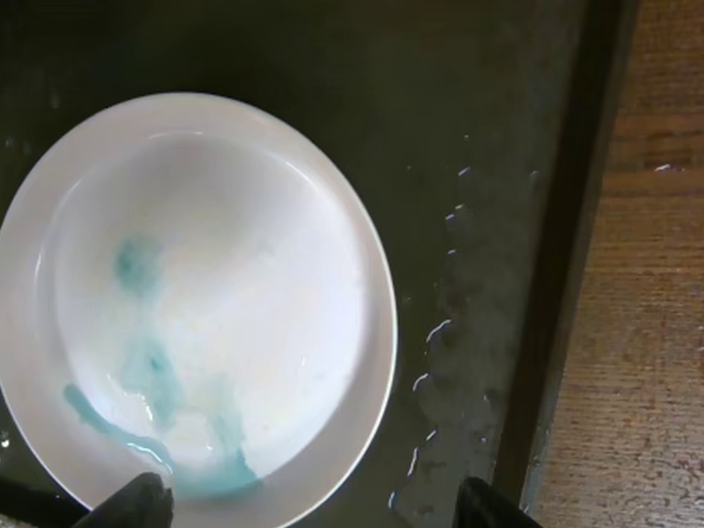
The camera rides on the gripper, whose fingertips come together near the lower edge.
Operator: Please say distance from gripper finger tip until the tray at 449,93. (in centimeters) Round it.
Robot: 17cm
